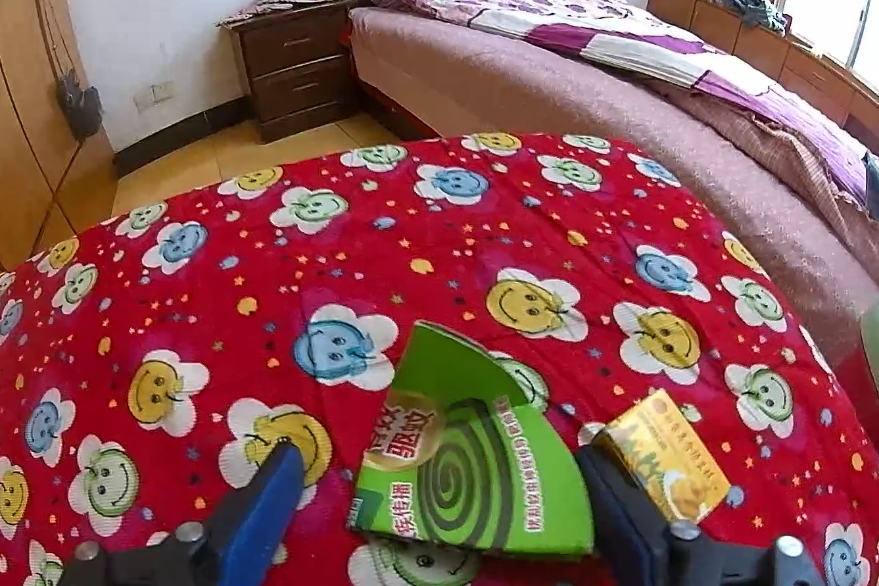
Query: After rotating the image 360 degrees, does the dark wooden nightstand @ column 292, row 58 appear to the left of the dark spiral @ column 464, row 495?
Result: yes
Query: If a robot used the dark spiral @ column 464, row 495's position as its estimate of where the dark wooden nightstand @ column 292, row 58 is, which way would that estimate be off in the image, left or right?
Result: right
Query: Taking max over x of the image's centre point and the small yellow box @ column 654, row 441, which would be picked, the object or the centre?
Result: the object
